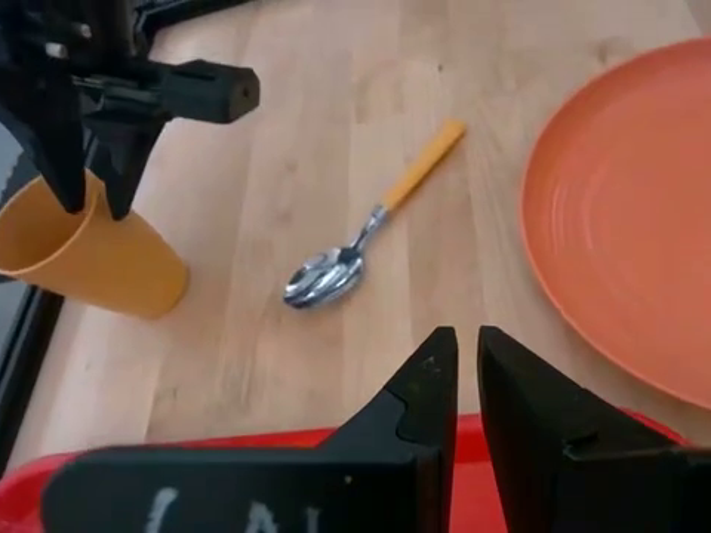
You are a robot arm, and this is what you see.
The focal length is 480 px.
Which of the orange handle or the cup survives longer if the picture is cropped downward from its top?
The cup.

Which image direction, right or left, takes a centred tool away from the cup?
Right.

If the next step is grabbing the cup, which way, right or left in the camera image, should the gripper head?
Left.

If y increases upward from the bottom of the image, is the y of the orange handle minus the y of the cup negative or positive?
Positive.

